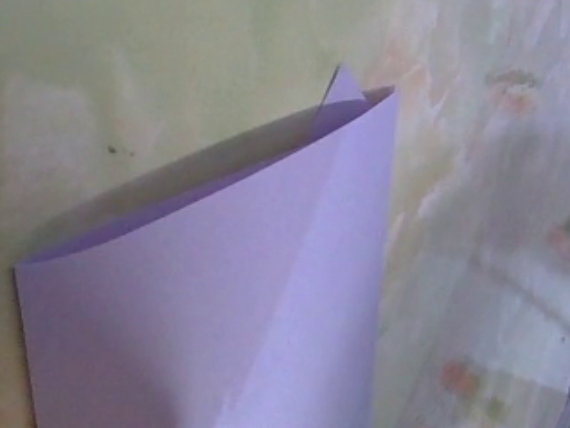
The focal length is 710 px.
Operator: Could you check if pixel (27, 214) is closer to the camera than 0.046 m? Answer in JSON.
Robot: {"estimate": false}
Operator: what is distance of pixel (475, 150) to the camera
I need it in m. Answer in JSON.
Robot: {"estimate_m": 0.210}
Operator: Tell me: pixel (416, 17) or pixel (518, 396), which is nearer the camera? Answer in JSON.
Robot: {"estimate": "pixel (416, 17)"}
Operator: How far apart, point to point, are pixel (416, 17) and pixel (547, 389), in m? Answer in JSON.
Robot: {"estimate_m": 0.371}
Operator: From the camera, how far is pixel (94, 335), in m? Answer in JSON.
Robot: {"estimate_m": 0.079}
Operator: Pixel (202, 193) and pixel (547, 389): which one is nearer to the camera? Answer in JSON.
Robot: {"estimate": "pixel (202, 193)"}
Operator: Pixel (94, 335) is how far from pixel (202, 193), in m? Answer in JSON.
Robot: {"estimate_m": 0.025}
